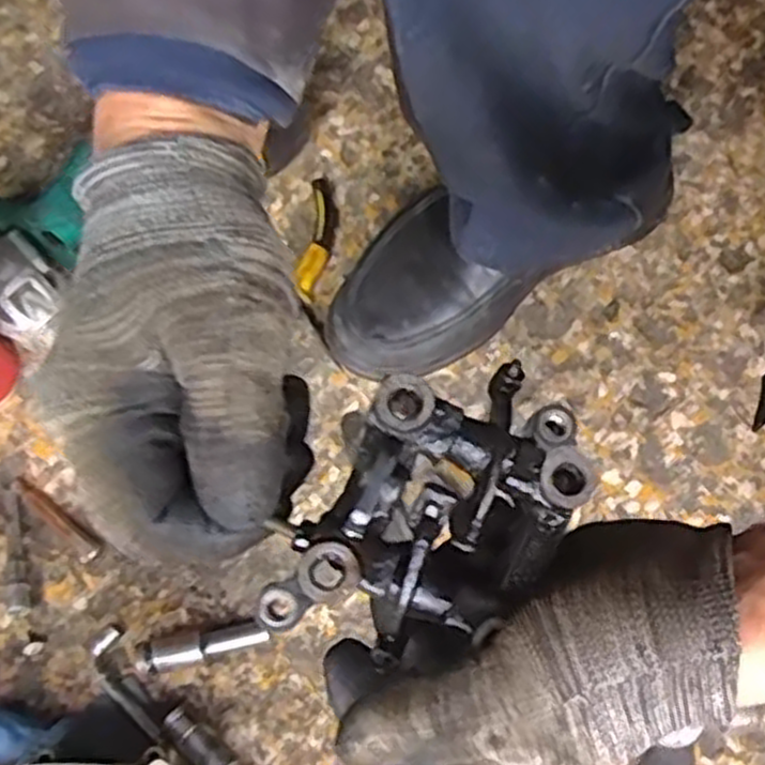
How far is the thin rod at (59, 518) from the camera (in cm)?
53.9
